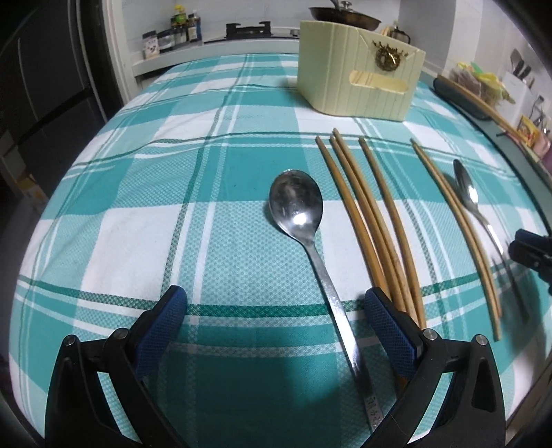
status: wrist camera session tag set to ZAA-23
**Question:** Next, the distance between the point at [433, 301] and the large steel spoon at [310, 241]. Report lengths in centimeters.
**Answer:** 9.6

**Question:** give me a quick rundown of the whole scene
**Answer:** A table with a teal and white checked cloth has metal spoons and several thin wooden sticks lying on it. A cream box-like holder stands toward the back, with jars and other kitchen items behind it. Dark gripper-like parts show at the bottom and right edges.

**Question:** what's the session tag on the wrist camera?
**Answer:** The session tag is ZAA-23.

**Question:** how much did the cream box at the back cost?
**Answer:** Can't tell its price from a photo.

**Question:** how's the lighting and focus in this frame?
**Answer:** bright and mostly sharp

